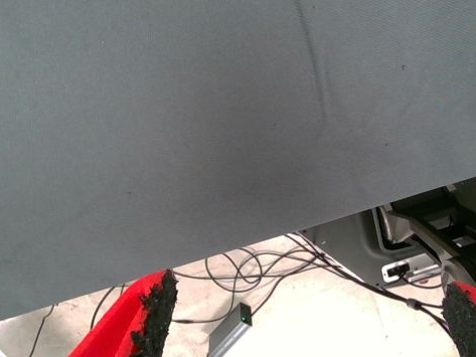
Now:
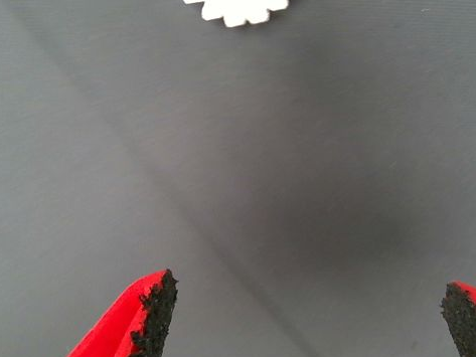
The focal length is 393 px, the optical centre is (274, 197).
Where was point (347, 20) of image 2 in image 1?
out of view
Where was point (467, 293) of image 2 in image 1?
on the gripper
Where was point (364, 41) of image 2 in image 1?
out of view
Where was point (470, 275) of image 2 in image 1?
out of view
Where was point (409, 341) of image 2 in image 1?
[400, 59]
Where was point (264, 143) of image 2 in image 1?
out of view
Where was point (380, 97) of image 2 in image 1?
out of view
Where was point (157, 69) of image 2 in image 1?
out of view
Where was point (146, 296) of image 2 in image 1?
on the gripper
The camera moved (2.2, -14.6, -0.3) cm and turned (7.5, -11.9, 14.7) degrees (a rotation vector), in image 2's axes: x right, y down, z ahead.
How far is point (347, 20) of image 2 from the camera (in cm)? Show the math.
In image 1: out of view, so can't triangulate
Depth by eye ≈ 15.5 cm
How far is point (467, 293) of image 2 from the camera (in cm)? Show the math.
In image 1: it moves with the camera, so can't triangulate
Depth by eye ≈ 8.7 cm
